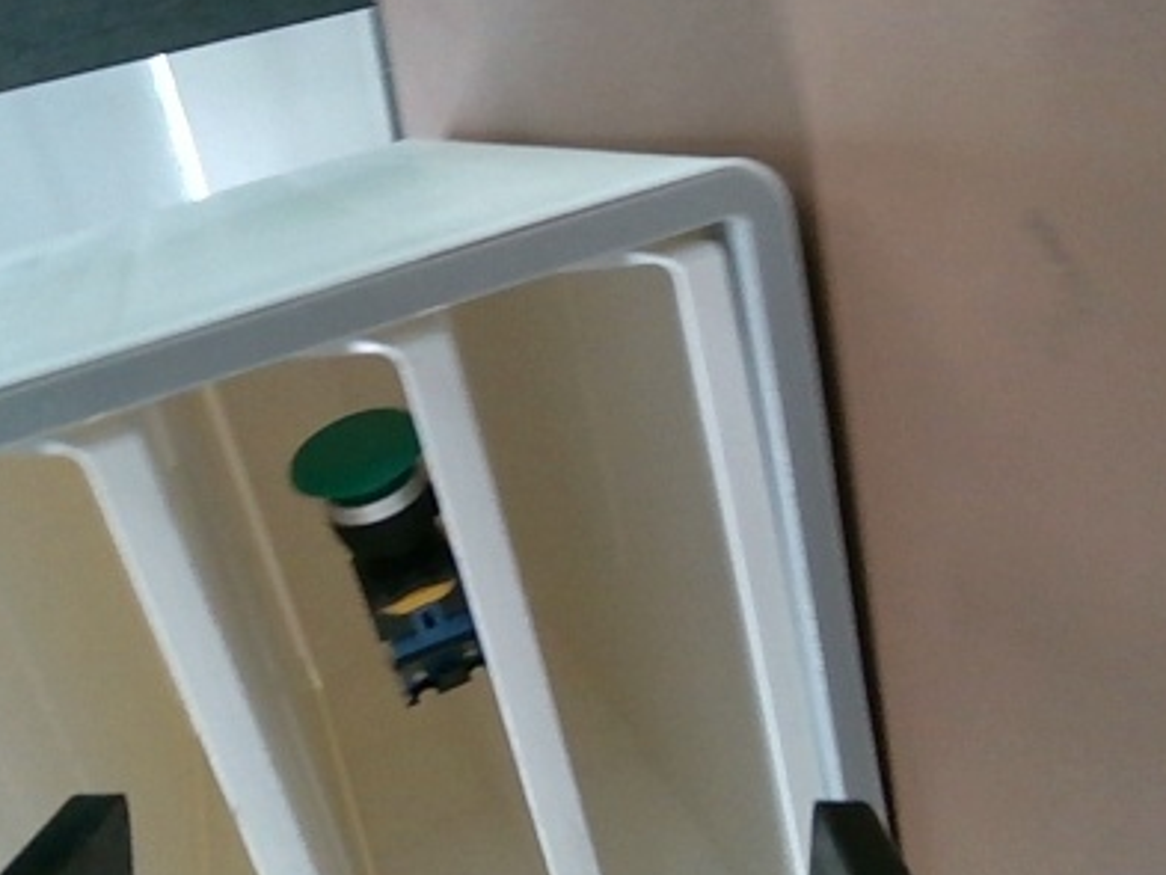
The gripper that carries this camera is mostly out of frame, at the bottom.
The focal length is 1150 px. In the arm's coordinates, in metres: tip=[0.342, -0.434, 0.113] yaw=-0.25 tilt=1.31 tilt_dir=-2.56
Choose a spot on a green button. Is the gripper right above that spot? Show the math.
Green button: at (366, 452)
Going straight down, the gripper lands at: (1148, 585)
Gap right in the image ~ -0.138 m
Gap up in the image ~ -0.074 m (as if seen from straight overhead; perspective puts the point's pixel above the landing spot)
Image right, in the arm's axes = (cos(yaw), sin(yaw)) = (cos(-0.25), sin(-0.25)) = (0.969, -0.247)
Image up, in the arm's axes = (-sin(yaw), cos(yaw)) = (0.247, 0.969)
Move = gap right * image right + gap up * image up = -0.138 * (0.969, -0.247) + (-0.074) * (0.247, 0.969) = (-0.152, -0.038) m
New position = tip + move = (0.342, -0.434) + (-0.152, -0.038) = (0.190, -0.472) m
Length of the move = sqrt((-0.152)**2 + (-0.038)**2) = 0.157 m
Lined up (within 0.02 m)? 0.157 >= 0.02, so no
